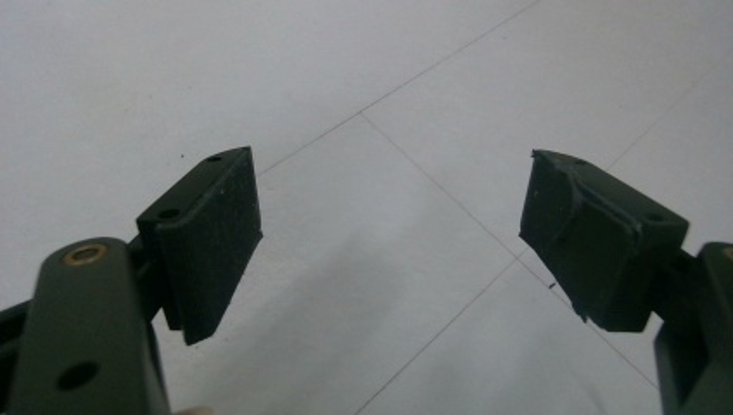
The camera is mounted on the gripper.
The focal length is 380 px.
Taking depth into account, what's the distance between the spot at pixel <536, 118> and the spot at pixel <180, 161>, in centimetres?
16.2 cm

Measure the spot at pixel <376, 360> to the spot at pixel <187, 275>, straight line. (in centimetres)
7.4 cm

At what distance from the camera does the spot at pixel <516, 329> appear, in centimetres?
13.1 cm

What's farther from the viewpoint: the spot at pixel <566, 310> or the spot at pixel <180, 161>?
The spot at pixel <180, 161>

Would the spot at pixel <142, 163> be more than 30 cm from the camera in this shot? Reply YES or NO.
NO

